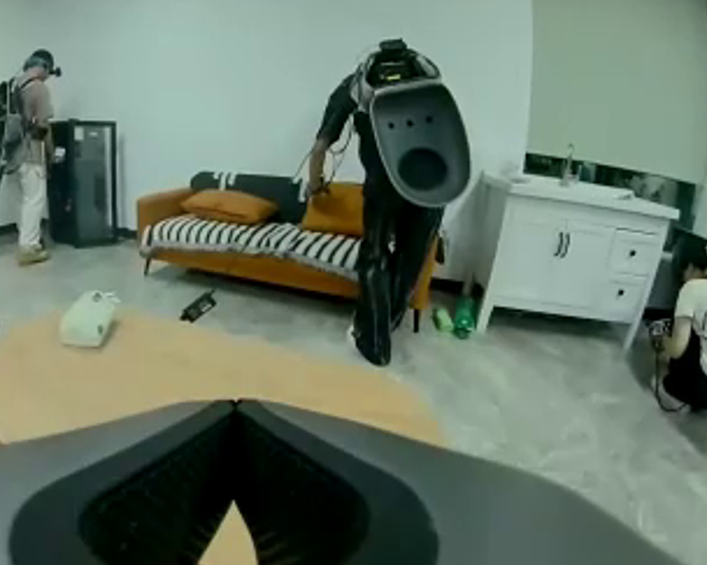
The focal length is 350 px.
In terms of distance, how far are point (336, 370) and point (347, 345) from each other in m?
0.909

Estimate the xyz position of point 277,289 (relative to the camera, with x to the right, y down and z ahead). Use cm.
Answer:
(-43.8, 4.7, 206.0)

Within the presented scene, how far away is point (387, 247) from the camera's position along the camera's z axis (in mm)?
1520

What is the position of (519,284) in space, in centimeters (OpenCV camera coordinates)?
(86.0, 2.6, 186.5)

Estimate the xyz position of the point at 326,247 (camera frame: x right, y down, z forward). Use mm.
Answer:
(-130, -175, 1794)

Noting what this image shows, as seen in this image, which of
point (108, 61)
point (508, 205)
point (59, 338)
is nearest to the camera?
point (59, 338)

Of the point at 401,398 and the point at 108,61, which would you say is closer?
the point at 401,398

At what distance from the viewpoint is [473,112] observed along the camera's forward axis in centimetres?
200.1

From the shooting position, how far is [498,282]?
1875 millimetres

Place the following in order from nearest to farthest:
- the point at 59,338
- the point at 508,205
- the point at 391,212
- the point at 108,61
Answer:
the point at 59,338, the point at 391,212, the point at 508,205, the point at 108,61

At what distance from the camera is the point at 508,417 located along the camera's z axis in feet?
4.455

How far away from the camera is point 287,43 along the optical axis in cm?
192.0

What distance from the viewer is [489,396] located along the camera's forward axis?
4.816 feet

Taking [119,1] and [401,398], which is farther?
[119,1]

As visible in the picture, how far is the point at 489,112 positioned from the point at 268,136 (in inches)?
54.90

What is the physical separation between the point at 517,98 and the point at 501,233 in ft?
2.837

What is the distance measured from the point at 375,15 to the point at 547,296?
1850 mm

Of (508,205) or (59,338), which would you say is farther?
(508,205)

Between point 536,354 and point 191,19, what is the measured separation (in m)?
2.961

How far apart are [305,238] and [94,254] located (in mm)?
1707

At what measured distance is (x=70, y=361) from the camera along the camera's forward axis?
566 mm

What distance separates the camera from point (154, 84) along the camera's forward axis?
207.0cm

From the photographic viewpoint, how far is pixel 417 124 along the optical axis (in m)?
1.175
